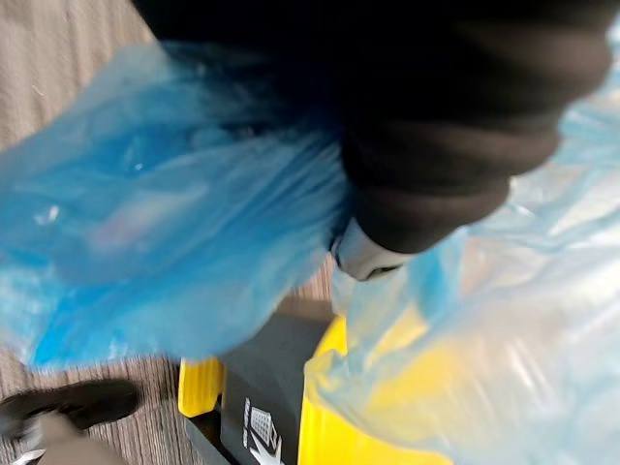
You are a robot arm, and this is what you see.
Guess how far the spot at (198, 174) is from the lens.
That's 8.3 cm.
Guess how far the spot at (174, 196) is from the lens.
That's 8.4 cm.
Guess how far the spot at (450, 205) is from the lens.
That's 6.1 cm.
